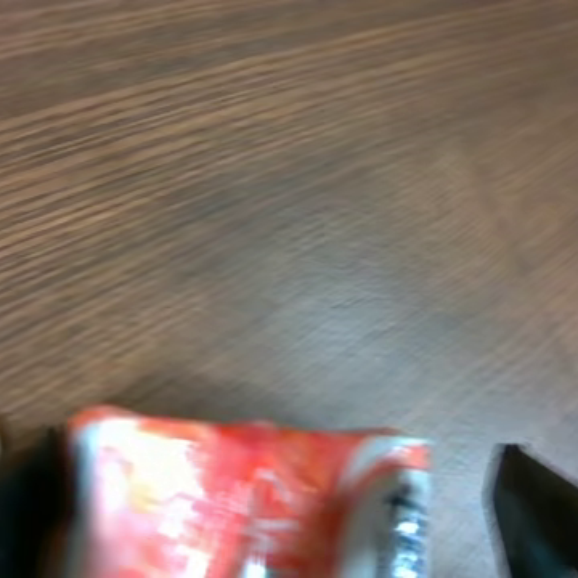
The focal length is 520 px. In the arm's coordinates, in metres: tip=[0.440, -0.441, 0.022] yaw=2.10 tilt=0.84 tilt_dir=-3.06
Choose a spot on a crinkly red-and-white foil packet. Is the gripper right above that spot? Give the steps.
Crinkly red-and-white foil packet: pixel (240, 492)
Going straight down, the gripper lands at: (268, 474)
Gap right in the picture: about -0.005 m
Gap up in the picture: about -0.003 m
Picture right, in the arm's axes = (cos(yaw), sin(yaw)) = (cos(2.10), sin(2.10)) = (-0.505, 0.863)
Picture up, in the arm's axes = (-sin(yaw), cos(yaw)) = (-0.863, -0.505)
Move = gap right * picture right + gap up * picture up = -0.005 * (-0.505, 0.863) + (-0.003) * (-0.863, -0.505) = (0.005, -0.003) m
Goal = tip + move = (0.440, -0.441) + (0.005, -0.003) = (0.445, -0.444) m
Length of the move = sqrt(0.005^2 + (-0.003)^2) = 0.006 m
Lined up (within 0.02 m)? 0.006 < 0.02, so yes
